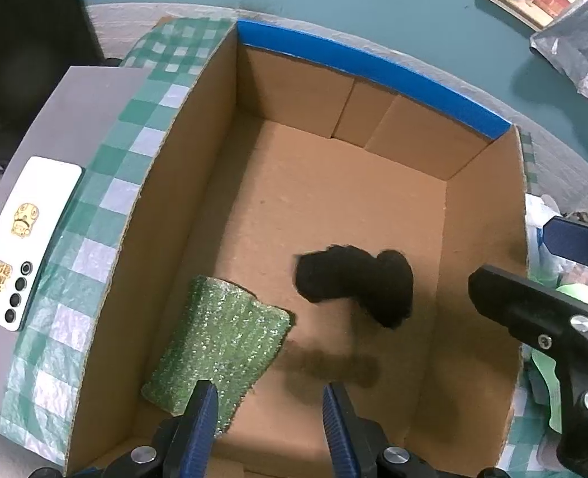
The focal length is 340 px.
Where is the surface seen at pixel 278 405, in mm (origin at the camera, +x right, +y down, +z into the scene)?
(-11, 124, 234)

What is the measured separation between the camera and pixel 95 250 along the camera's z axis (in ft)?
0.822

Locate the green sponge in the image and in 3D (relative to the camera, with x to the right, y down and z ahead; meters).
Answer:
(217,352), at (-0.054, 0.079, 0.227)

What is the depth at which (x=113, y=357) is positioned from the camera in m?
0.158

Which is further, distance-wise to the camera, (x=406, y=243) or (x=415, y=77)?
(x=406, y=243)

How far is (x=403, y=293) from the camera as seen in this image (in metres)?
0.259

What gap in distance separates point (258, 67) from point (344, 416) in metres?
0.255

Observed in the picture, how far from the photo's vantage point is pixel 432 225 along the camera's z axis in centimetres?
30.7

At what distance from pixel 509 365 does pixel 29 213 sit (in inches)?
15.39

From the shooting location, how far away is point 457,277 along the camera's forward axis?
25.9 centimetres

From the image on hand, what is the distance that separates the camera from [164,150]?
172mm

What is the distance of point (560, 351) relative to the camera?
2.97 inches

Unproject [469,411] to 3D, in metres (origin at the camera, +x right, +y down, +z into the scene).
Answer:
(0.118, 0.106, 0.182)

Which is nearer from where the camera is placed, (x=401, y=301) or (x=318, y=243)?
(x=401, y=301)

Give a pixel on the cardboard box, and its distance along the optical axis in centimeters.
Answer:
(465, 170), 29.0 centimeters

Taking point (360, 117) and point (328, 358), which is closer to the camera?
point (328, 358)

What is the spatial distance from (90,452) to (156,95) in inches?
12.53

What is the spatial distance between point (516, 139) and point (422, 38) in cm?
70.8

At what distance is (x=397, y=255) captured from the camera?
0.280 m
